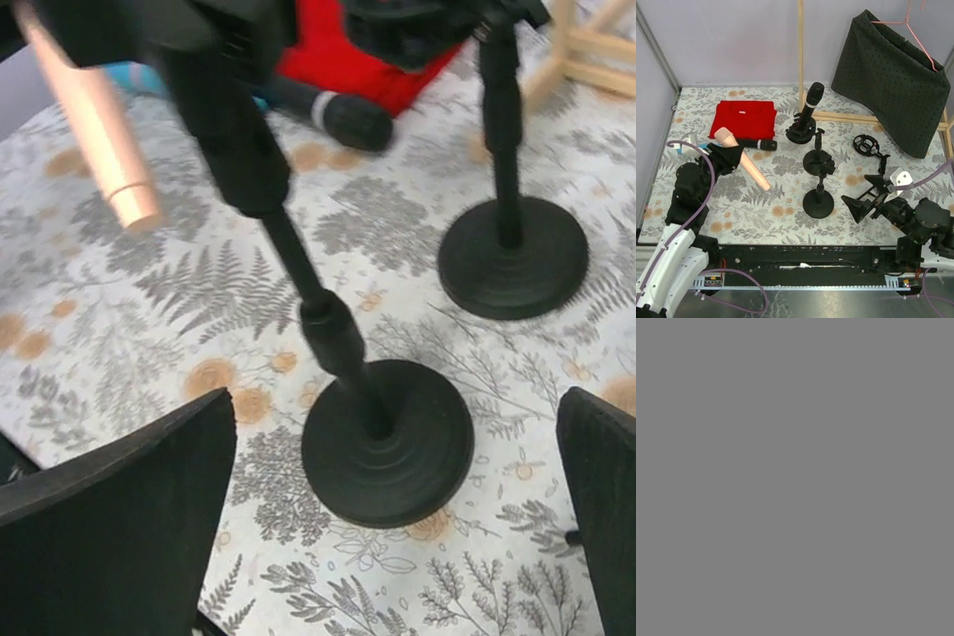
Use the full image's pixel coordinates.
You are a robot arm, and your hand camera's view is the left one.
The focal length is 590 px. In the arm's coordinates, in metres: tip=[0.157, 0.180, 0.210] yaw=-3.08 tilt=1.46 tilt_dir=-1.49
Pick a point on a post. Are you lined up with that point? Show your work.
Post: at (285, 258)
Going straight down, the gripper lands at: (473, 570)
Offset right in the picture ~ -0.047 m
Offset up in the picture ~ 0.074 m
Picture right, in the arm's axes = (cos(yaw), sin(yaw)) = (cos(-3.08), sin(-3.08)) = (-0.998, -0.062)
Picture up, in the arm's axes = (-sin(yaw), cos(yaw)) = (0.062, -0.998)
Move = offset right * picture right + offset up * picture up = -0.047 * (-0.998, -0.062) + 0.074 * (0.062, -0.998) = (0.051, -0.071) m
New position = tip + move = (0.157, 0.180) + (0.051, -0.071) = (0.208, 0.109) m
Distance to move = sqrt(0.051**2 + (-0.071)**2) = 0.087 m
Lined up (within 0.02 m)? 0.087 >= 0.02, so no
